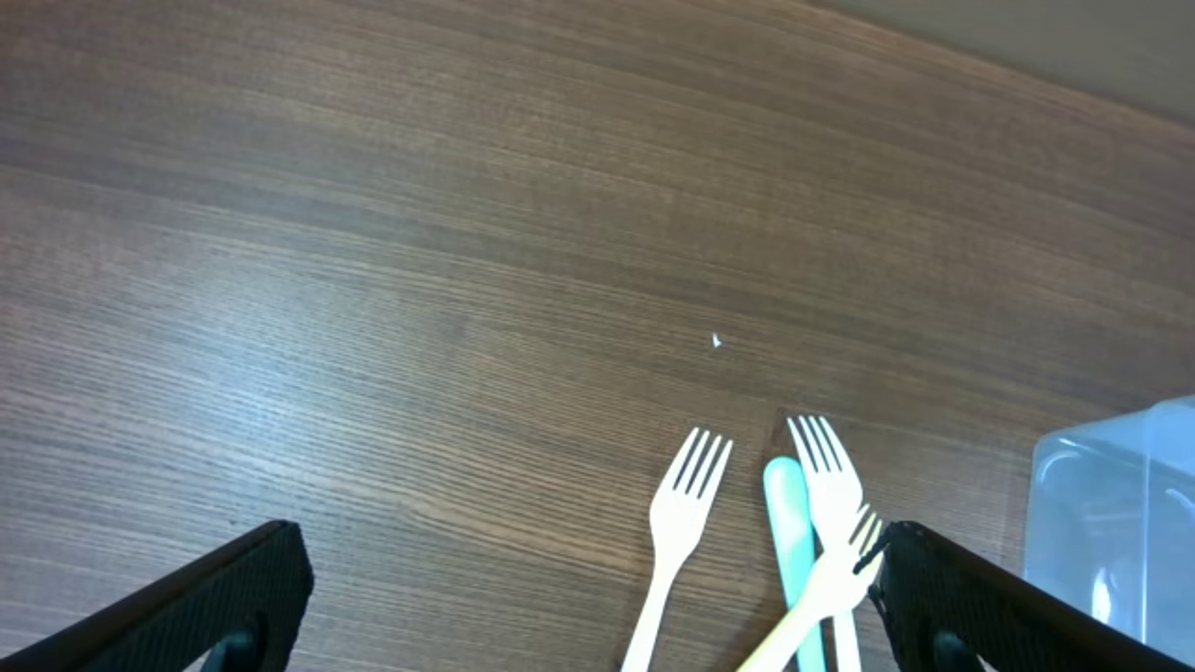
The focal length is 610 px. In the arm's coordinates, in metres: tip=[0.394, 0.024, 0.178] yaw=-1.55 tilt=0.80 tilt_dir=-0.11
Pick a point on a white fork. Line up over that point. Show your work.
White fork: pixel (686, 491)
Going straight down, the gripper lands at: (537, 548)
Offset right in the image ≈ 0.070 m
Offset up in the image ≈ 0.027 m
Image right, in the arm's axes = (cos(yaw), sin(yaw)) = (cos(-1.55), sin(-1.55)) = (0.021, -1.000)
Image up, in the arm's axes = (-sin(yaw), cos(yaw)) = (1.000, 0.021)
Move = offset right × image right + offset up × image up = 0.070 × (0.021, -1.000) + 0.027 × (1.000, 0.021) = (0.028, -0.069) m
Goal = tip + move = (0.394, 0.024) + (0.028, -0.069) = (0.422, -0.045) m
Length of the move = √(0.028² + (-0.069)²) = 0.074 m
Lined up before the move (within 0.02 m)? 0.074 ≥ 0.02, so no
